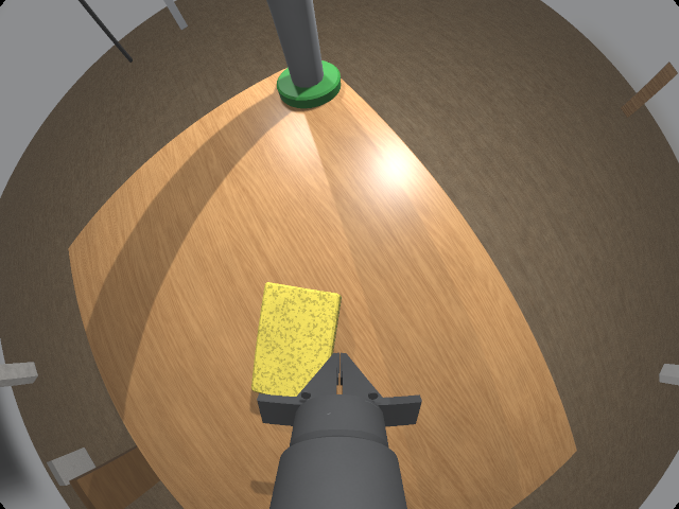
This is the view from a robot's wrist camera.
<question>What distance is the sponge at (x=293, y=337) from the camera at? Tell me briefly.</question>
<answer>225 millimeters from the camera.</answer>
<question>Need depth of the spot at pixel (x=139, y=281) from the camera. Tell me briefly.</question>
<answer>About 284 millimeters from the camera.</answer>
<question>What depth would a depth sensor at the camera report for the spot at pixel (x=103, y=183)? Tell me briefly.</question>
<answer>1292 millimeters, roughly.</answer>
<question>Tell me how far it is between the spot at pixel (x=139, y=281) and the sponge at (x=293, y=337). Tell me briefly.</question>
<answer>Close to 243 millimeters.</answer>
